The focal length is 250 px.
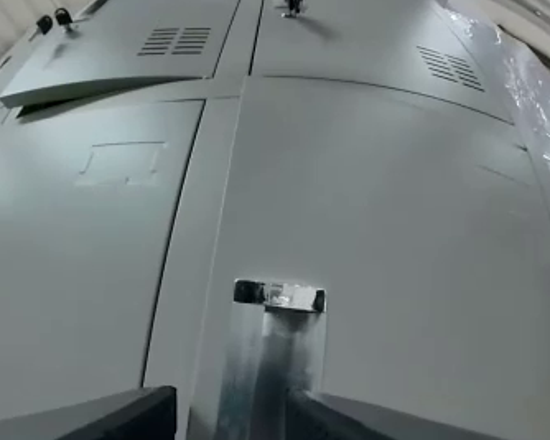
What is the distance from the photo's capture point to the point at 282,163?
0.162m

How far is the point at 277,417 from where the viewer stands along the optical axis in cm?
9.3

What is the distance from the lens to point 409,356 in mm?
111

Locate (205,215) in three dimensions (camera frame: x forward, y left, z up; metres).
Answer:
(0.144, 0.041, 0.004)

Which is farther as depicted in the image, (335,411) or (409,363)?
(409,363)

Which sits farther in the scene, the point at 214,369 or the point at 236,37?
the point at 236,37

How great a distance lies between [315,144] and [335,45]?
14.5 centimetres

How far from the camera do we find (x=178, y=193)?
0.151 m

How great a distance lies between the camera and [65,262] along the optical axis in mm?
126

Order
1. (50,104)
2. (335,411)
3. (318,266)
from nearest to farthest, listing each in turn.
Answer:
(335,411), (318,266), (50,104)

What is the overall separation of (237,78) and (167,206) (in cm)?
13.2

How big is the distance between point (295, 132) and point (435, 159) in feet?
0.331

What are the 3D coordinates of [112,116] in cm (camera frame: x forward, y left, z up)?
(18.8, 13.5, 9.6)

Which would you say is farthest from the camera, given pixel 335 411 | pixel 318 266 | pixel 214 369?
pixel 318 266

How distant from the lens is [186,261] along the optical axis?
130 mm

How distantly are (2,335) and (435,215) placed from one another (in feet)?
0.993

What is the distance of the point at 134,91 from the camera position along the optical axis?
0.666 feet

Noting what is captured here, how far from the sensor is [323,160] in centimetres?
16.4

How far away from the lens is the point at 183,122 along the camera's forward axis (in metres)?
0.180

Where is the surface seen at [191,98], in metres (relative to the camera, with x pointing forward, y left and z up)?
(0.194, 0.064, 0.102)

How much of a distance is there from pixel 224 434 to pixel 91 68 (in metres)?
0.330

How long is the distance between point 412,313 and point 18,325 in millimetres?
245
